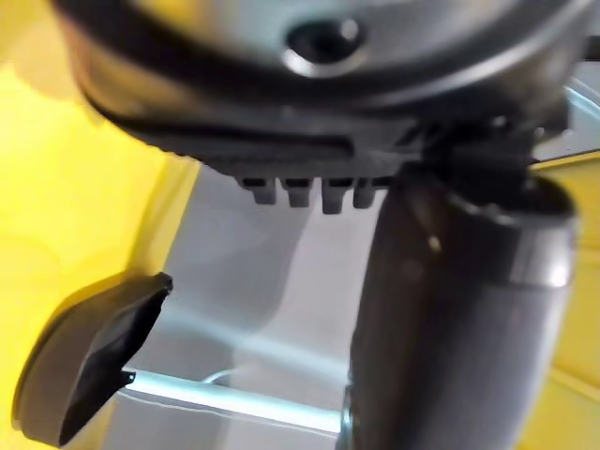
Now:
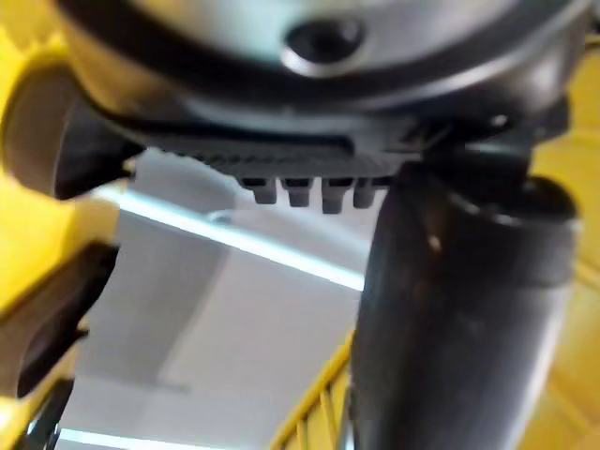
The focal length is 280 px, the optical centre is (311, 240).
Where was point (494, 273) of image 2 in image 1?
on the gripper
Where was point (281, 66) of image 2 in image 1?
moved
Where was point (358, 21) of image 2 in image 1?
moved
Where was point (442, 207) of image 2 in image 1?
on the gripper
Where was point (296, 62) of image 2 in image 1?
moved
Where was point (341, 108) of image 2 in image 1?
on the gripper
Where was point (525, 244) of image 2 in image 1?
on the gripper
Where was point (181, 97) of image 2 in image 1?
on the gripper
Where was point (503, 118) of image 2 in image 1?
on the gripper
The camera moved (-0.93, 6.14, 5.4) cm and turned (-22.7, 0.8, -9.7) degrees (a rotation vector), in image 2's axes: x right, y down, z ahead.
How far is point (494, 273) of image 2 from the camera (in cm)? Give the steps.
In image 1: it moves with the camera, so can't triangulate
Depth ≈ 4.3 cm
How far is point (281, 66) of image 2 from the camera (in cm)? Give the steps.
In image 1: it moved, so can't triangulate
Depth ≈ 4.5 cm
